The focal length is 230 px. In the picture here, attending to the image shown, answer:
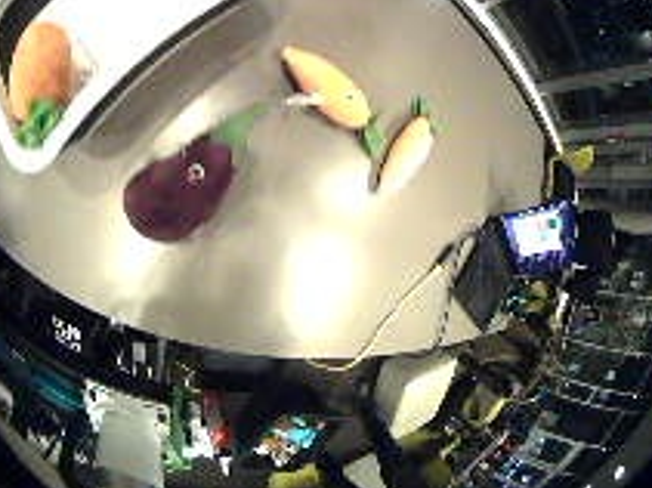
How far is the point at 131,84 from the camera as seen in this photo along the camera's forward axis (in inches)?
7.53

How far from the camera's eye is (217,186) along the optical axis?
0.229 meters

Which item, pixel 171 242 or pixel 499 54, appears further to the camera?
pixel 499 54

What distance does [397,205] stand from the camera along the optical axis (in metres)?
0.422

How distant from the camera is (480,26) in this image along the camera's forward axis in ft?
3.088

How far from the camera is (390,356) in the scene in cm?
149.0

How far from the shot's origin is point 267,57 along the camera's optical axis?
25.8 centimetres

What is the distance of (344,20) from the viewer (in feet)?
0.920

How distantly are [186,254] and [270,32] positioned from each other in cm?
34.5

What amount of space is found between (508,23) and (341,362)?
322.0 cm

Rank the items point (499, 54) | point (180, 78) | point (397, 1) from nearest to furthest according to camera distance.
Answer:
point (180, 78), point (397, 1), point (499, 54)

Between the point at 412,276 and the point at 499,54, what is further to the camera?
the point at 499,54

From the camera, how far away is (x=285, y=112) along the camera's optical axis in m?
0.294

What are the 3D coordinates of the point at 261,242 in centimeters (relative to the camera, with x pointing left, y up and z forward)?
(9.2, 0.0, 33.1)

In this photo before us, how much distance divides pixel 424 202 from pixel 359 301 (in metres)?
0.237

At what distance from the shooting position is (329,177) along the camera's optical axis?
1.146 feet

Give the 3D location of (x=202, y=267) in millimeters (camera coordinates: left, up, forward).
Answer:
(168, -39, 304)

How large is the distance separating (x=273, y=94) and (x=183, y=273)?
28.1cm

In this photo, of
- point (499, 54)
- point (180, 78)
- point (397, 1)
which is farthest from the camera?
point (499, 54)

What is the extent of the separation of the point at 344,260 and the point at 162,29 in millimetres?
390

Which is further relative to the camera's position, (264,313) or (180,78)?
(264,313)

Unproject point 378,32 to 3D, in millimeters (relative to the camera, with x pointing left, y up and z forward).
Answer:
(-101, 391, 312)

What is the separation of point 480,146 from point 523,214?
0.744 feet
